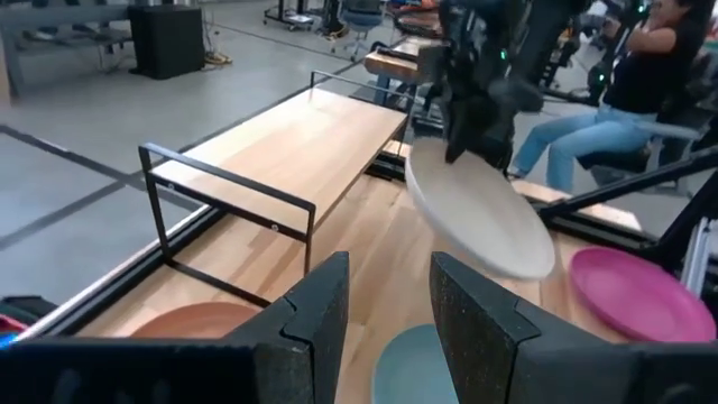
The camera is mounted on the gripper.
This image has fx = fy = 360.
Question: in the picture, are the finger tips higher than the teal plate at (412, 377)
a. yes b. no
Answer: a. yes

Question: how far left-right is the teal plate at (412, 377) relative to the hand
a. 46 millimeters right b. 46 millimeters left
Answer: a. 46 millimeters right

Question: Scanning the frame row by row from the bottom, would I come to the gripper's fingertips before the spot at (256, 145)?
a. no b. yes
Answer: b. yes

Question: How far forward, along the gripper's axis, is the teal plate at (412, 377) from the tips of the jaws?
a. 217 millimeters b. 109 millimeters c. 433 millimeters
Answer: a. 217 millimeters

